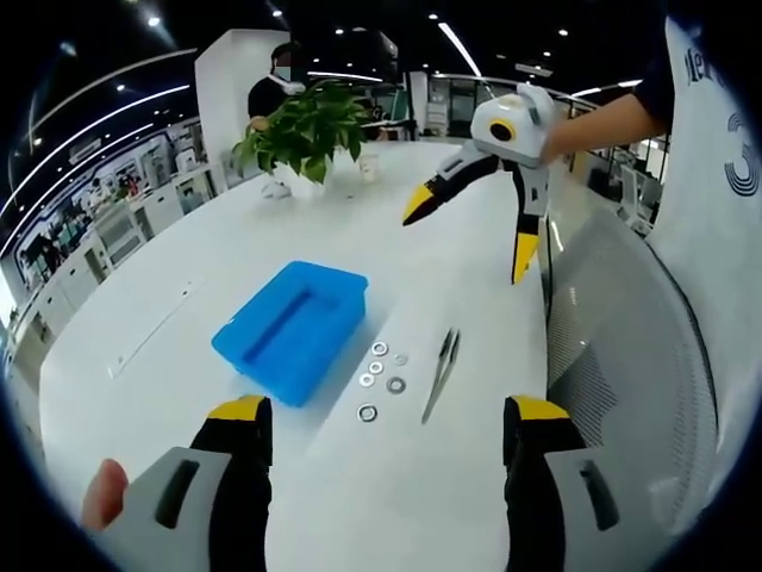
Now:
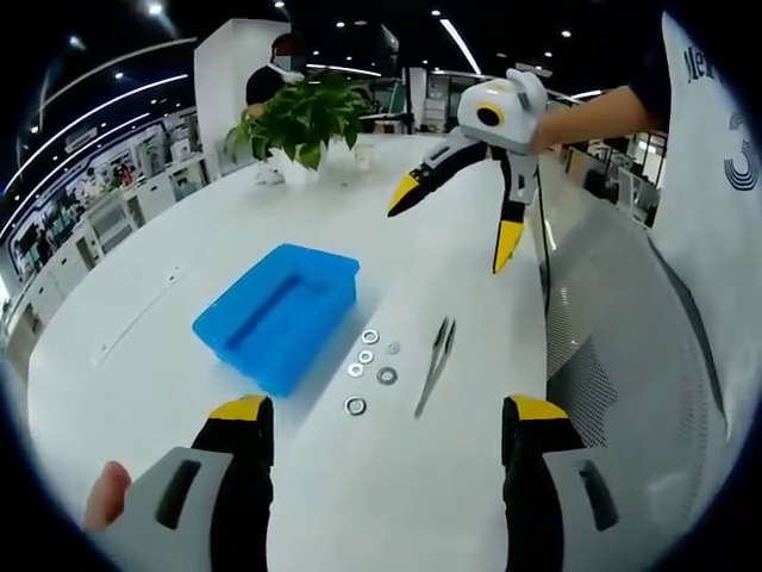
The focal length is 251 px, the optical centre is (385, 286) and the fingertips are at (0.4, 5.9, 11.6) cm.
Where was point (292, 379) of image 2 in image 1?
[306, 390]
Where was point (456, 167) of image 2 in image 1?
[469, 178]
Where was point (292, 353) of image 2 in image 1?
[307, 366]
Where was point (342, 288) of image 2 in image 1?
[352, 304]
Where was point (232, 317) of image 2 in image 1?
[249, 332]
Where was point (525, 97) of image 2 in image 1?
[535, 112]
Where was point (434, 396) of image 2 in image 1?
[440, 403]
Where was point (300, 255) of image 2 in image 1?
[311, 272]
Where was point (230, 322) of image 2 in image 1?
[247, 337]
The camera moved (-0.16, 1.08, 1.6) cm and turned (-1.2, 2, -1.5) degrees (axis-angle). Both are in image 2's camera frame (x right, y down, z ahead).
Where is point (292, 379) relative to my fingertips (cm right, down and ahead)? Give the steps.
Same point in image 1: (306, 390)
Lens distortion: small
Corrected for the turn = (306, 390) rotated by (1.2, -2, 1.5) degrees = (294, 383)
Disparity in y = 383 - 379 = 4 px, too small to triangulate
Estimated depth ≈ 21.0 cm
Right of the camera ≈ -8.6 cm
Down from the camera ≈ 8.6 cm
From the fingertips = (right, down, depth) - fingertips = (-8.6, 8.6, 21.0) - (0.4, 5.9, 11.6) = (-9.0, 2.7, 9.4) cm
Would closing now pinch that exact spot? no
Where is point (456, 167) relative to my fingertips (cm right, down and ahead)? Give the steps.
Same point in image 1: (469, 178)
Lens distortion: too large to triangulate
Estimated depth ≈ 24.3 cm
Right of the camera ≈ 7.7 cm
Down from the camera ≈ -12.9 cm
From the fingertips = (right, down, depth) - fingertips = (7.7, -12.9, 24.3) - (0.4, 5.9, 11.6) = (7.3, -18.8, 12.7) cm
Would closing now pinch that exact spot? no
